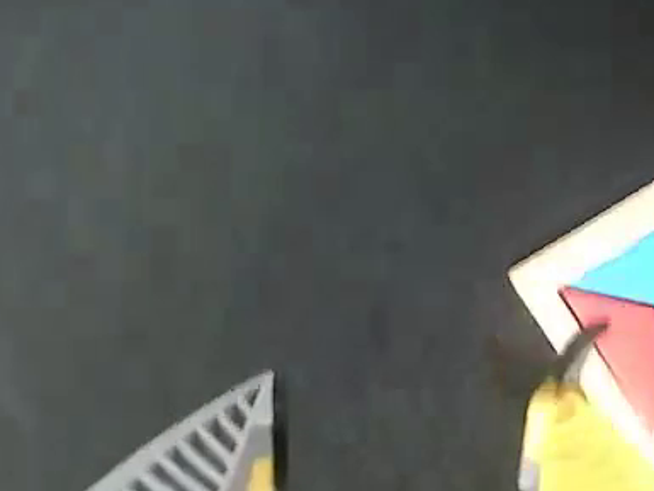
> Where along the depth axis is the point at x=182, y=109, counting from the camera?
Approximately 25.3 cm
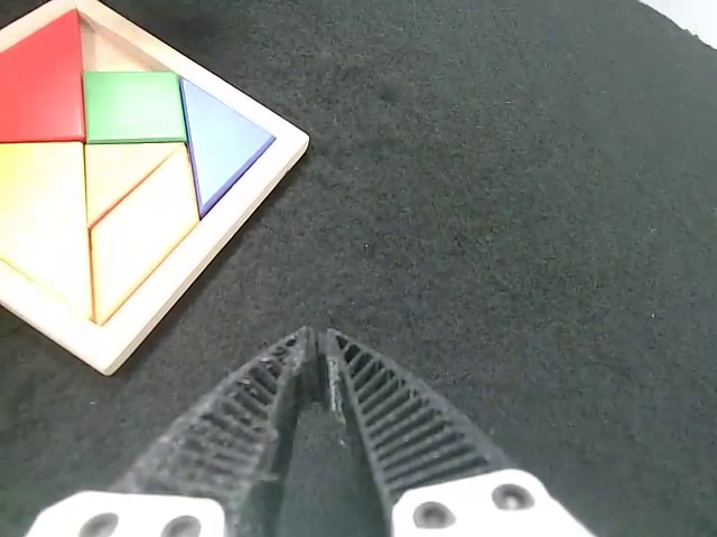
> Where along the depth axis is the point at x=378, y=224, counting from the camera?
Approximately 21.1 cm
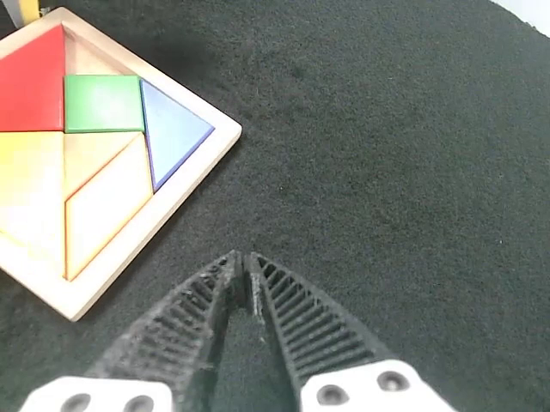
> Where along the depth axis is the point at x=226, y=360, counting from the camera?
Approximately 16.3 cm
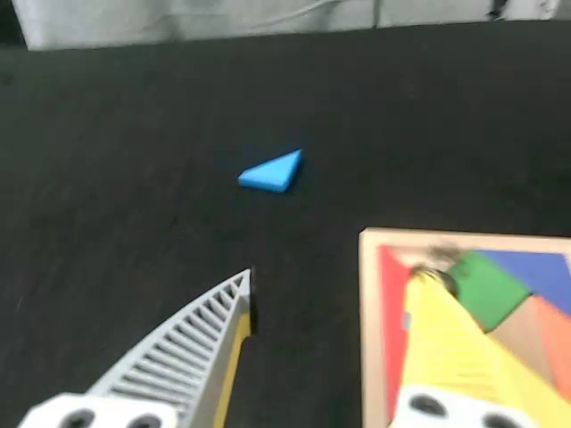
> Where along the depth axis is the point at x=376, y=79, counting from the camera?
Approximately 33.8 cm
